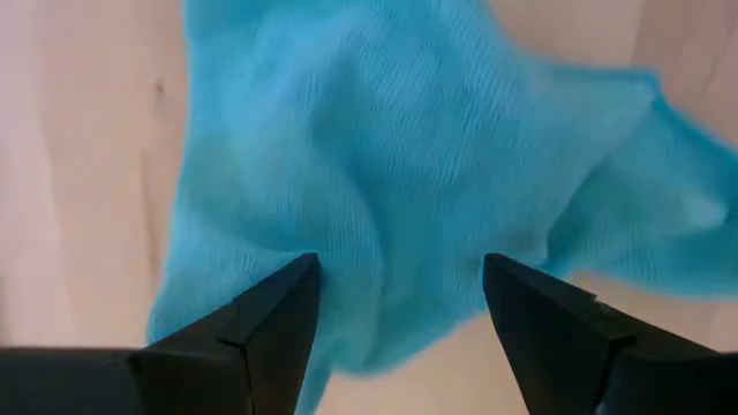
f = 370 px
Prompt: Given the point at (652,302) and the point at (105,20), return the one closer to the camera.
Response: The point at (652,302)

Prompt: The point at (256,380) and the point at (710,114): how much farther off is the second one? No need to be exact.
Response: About 2 inches

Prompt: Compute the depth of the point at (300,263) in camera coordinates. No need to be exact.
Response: About 4 inches

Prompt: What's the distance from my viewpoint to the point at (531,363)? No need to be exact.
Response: About 3 inches

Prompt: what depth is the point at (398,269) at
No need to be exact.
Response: About 5 inches

